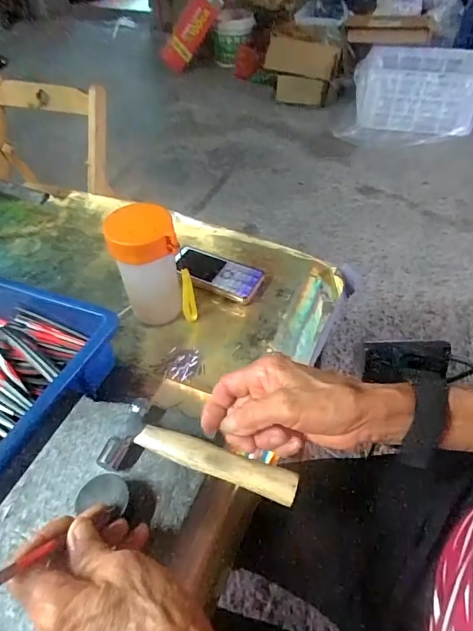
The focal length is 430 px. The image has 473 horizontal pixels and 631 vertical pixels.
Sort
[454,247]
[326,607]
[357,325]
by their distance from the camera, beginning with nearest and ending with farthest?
[326,607] → [357,325] → [454,247]

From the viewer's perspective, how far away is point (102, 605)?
0.680ft

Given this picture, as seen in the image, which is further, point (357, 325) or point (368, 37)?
point (368, 37)

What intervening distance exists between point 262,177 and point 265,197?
0.452 feet

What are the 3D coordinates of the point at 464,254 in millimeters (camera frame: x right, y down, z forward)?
(793, -213, 1488)

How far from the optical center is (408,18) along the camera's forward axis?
6.802ft

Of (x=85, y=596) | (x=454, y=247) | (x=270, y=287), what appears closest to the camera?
(x=85, y=596)

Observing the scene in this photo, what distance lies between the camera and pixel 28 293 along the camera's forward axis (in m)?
0.447

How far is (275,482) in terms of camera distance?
31.4 centimetres

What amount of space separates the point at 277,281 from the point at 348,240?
1031mm

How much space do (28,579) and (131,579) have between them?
2.07 inches

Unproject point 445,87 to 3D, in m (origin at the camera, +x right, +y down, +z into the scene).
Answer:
(0.958, -1.042, 1.956)

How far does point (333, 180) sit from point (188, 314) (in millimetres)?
1543

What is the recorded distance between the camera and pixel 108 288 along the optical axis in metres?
0.556

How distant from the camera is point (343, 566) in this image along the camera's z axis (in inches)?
16.47

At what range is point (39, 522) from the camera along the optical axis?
0.311 m

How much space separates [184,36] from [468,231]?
71.94 inches

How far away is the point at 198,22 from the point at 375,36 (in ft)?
3.002

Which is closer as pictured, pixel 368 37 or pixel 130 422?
pixel 130 422

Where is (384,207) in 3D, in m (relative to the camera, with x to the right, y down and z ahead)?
(0.588, -0.430, 1.702)

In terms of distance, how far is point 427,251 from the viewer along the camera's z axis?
149.2 centimetres

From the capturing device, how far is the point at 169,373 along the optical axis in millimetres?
467

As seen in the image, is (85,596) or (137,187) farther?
(137,187)
